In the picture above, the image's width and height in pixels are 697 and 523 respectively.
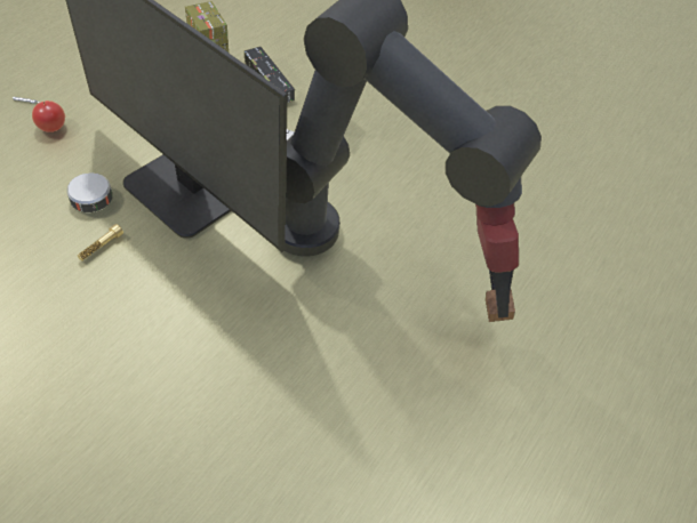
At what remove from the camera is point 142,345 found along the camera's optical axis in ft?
4.141

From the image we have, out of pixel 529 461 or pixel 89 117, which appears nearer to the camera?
pixel 529 461

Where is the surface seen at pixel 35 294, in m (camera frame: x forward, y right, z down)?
(1.308, -0.578, 0.060)

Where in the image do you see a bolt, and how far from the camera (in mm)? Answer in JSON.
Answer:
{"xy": [101, 241], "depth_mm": 1369}

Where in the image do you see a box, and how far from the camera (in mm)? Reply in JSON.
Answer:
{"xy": [269, 70], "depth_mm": 1698}

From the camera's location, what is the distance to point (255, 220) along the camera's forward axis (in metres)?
1.319

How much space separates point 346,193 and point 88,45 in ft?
1.957

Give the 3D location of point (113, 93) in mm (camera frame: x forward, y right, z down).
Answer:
(1443, -479, -344)

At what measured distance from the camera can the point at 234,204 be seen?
1342 millimetres

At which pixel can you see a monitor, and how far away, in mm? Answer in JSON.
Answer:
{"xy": [184, 112], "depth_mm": 1271}

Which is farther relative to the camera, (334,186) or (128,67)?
(334,186)

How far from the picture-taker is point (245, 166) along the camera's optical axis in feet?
4.022

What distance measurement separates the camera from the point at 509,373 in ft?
4.228

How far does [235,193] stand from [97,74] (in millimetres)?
421

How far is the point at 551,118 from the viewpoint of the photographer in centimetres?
173.0

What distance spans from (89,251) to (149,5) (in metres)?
0.482

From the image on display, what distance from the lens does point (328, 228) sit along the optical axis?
1.415m

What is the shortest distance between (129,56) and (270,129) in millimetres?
383

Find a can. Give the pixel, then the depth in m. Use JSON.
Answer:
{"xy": [89, 192], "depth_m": 1.421}

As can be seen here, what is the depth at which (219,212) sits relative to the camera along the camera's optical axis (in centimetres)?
144.9

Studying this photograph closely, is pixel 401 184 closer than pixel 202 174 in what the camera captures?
No
